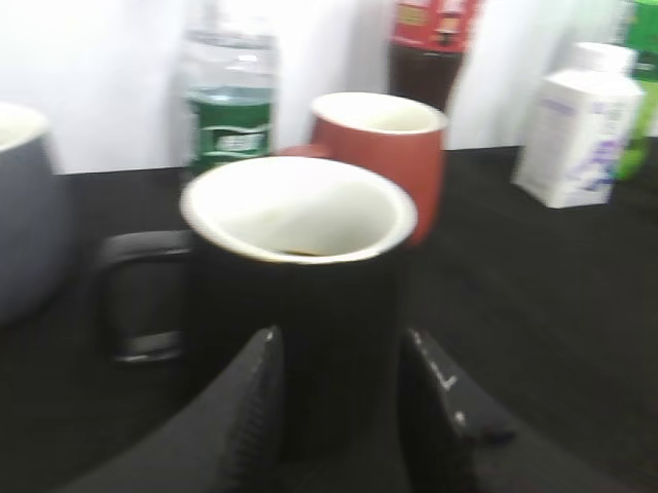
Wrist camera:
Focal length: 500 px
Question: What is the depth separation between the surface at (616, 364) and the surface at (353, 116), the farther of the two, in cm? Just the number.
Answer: 8.2

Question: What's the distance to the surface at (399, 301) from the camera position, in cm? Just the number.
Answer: 27.1

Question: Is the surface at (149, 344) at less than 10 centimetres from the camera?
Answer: No

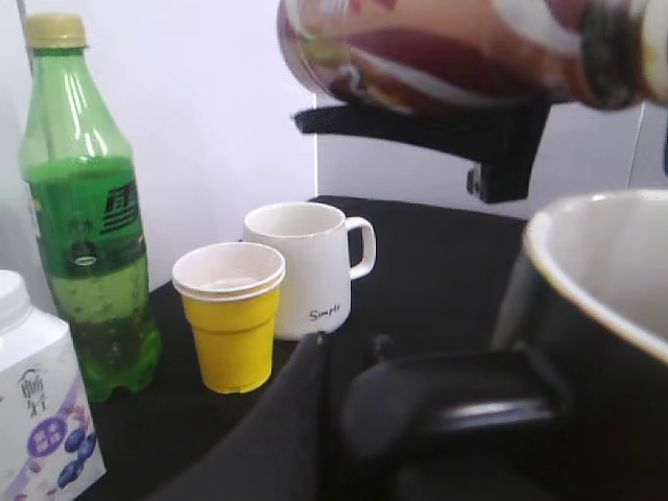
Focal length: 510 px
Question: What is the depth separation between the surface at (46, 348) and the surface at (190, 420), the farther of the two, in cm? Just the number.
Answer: 8.0

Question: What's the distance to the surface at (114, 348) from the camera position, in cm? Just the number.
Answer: 32.9

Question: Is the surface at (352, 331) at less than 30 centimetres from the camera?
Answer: No

